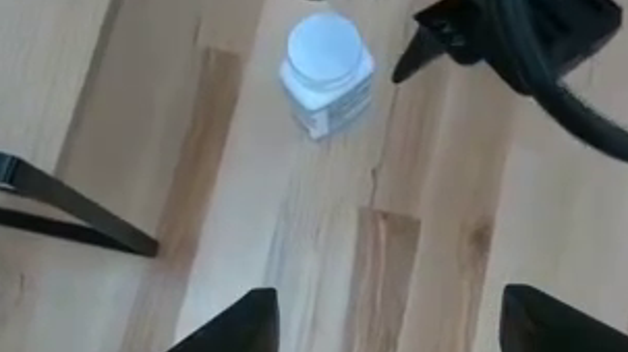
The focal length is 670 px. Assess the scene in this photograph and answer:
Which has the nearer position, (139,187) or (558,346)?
(558,346)

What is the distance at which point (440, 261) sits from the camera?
40.9 centimetres

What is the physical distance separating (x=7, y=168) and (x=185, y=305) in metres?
0.186

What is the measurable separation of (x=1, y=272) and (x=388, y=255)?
24.2 centimetres

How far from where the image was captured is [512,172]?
1.381 feet

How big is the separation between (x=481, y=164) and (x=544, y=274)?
78mm

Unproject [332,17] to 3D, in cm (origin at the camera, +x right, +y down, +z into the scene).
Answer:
(1.0, -8.5, 36.4)

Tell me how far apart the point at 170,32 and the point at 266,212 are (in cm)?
14.2

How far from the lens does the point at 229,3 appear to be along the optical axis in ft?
1.520

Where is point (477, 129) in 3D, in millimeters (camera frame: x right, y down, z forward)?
(105, -29, 430)

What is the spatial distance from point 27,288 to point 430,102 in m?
0.280

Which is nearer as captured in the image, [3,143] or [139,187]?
[3,143]

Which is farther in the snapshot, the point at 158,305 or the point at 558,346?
the point at 158,305

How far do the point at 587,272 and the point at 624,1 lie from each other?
18.7cm

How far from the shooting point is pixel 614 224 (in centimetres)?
40.9

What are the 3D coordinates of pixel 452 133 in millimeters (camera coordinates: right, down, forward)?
(89, -27, 430)

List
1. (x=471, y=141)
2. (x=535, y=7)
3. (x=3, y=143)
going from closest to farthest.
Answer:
(x=535, y=7) < (x=3, y=143) < (x=471, y=141)

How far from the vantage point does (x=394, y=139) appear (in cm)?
43.1

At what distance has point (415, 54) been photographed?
29.9 centimetres

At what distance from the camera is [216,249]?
418 millimetres

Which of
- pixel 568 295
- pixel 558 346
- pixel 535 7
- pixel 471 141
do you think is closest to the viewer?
pixel 558 346

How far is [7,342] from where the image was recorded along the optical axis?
1.343ft

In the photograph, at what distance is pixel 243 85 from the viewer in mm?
447
